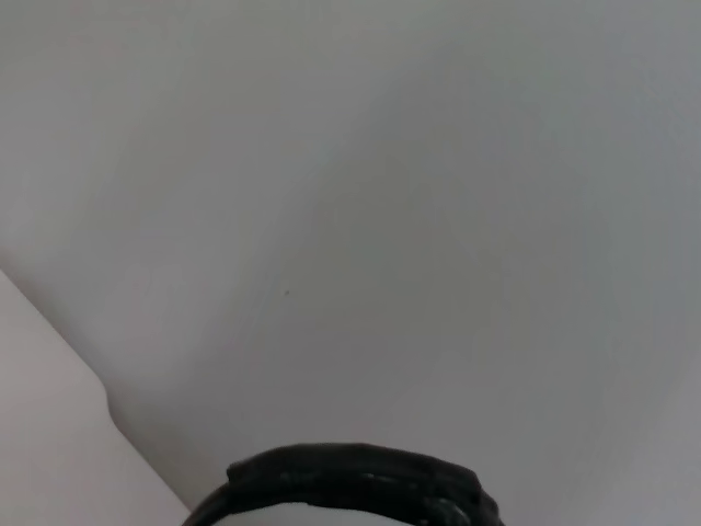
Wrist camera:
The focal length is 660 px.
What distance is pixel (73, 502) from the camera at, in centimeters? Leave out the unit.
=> 39.8
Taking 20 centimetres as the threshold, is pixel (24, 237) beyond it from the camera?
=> yes
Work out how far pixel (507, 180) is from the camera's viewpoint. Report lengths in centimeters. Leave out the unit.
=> 42.8
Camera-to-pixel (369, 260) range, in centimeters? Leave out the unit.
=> 46.0
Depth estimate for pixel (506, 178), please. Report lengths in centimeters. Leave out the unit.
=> 42.9
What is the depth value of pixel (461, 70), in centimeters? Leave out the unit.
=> 45.1
